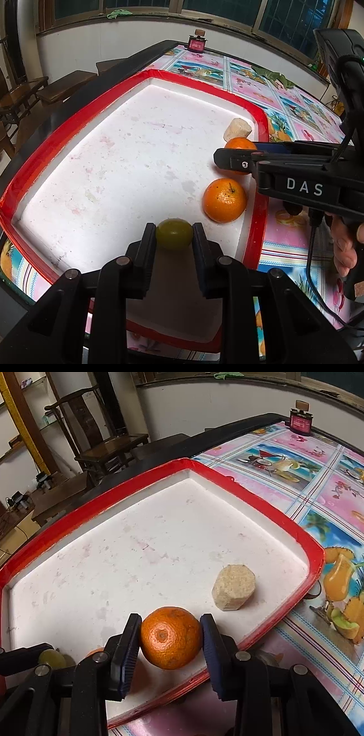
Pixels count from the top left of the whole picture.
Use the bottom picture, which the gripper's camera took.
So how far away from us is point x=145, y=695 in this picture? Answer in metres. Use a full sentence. Seen from the camera, point x=145, y=695 lies at a depth of 0.108 metres.
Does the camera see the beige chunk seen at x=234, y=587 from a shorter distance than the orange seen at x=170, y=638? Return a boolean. false
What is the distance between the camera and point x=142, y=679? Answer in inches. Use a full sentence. From the viewpoint of this photo, point x=142, y=679 is 4.5 inches away.
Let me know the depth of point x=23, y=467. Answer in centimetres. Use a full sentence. Along the camera's viewing axis, point x=23, y=467 is 124.2 centimetres out.
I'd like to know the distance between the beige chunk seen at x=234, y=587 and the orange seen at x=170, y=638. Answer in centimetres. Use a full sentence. The distance from the beige chunk seen at x=234, y=587 to the orange seen at x=170, y=638 is 5.1 centimetres.
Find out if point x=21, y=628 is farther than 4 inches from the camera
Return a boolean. true
